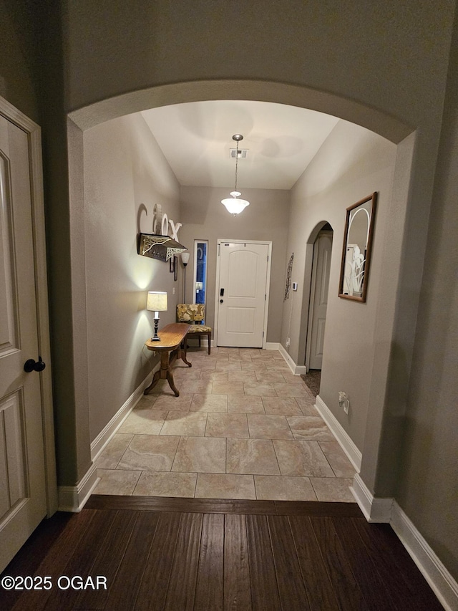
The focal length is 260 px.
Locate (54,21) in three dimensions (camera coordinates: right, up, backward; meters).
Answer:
(-0.84, 1.36, -1.23)

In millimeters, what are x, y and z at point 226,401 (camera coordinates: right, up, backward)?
(-28, -1081, -2881)

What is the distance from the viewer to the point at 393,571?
1.26 meters

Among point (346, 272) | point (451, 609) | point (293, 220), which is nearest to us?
point (451, 609)

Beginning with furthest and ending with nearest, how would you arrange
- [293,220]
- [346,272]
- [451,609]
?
[293,220]
[346,272]
[451,609]

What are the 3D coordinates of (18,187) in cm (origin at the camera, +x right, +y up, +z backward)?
(-97, 54, -117)

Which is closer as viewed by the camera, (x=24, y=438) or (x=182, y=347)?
(x=24, y=438)

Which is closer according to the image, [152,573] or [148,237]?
[152,573]

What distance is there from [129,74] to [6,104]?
56cm

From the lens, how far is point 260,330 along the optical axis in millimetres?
5098

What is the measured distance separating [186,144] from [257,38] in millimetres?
2253

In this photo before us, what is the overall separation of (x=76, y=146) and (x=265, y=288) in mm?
3983

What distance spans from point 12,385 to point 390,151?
257 cm

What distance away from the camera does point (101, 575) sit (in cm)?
120

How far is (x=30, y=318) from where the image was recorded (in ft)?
4.21

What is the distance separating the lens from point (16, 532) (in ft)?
4.07

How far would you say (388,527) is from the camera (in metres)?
1.49

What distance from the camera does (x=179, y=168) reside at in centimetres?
404

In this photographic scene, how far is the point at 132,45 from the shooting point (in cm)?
123

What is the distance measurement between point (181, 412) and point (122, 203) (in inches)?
81.7

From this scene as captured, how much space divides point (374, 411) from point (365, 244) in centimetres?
123

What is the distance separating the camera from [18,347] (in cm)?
122

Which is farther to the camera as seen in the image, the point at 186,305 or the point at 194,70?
the point at 186,305
